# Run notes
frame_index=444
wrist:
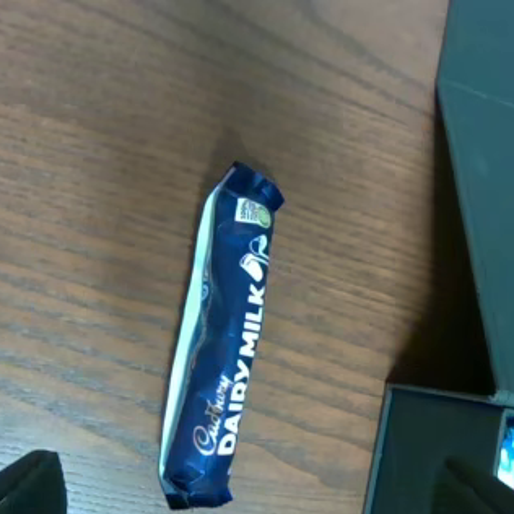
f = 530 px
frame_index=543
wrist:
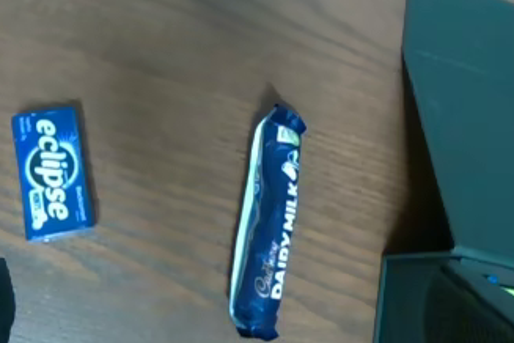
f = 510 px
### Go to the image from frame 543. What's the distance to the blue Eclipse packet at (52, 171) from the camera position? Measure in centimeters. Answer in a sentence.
Along the camera's viewing axis, the blue Eclipse packet at (52, 171) is 30.7 cm out.

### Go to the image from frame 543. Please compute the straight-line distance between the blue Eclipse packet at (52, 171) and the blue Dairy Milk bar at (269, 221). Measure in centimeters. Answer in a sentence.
The Euclidean distance from the blue Eclipse packet at (52, 171) to the blue Dairy Milk bar at (269, 221) measures 13.8 cm.

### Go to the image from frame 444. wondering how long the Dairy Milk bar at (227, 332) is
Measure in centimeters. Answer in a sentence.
The true length of the Dairy Milk bar at (227, 332), not its pixel size, is 14.9 cm.

